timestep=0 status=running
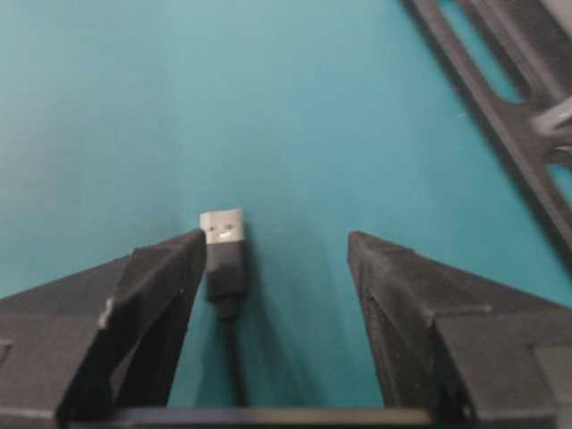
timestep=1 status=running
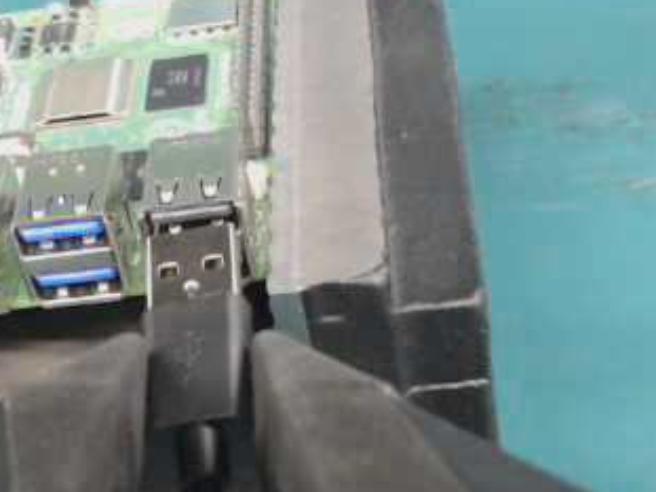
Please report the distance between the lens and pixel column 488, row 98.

324 mm.

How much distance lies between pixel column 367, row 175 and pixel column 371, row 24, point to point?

Straight line: 50 mm.

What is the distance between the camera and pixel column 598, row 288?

Maybe 261 mm.

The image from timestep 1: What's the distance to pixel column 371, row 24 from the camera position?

242 mm, roughly.

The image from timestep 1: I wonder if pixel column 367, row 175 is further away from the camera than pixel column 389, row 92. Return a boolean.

False

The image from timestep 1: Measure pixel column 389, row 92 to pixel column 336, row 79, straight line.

Somewhere around 12 mm.

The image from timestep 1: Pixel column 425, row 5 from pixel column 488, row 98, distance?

It comes to 72 mm.

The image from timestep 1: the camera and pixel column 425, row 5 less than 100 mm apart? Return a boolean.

False

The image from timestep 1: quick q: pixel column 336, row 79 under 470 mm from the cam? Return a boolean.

True

